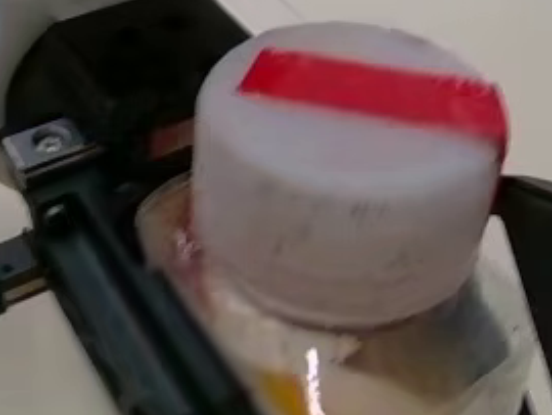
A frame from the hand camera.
**Question:** Estimate the distance between the camera and the surface at <62, 238>. Measure in millimeters. Digits only.
**Answer:** 137

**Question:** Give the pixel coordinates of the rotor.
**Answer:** Can't see any rotor

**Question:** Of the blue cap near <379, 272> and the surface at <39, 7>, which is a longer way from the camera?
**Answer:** No blue cap visible

**Question:** What's the range from the camera to the surface at <35, 35>? Measure in millimeters. Digits only.
**Answer:** 157

**Question:** Does the photo show a red-and-white cap?
**Answer:** Yes

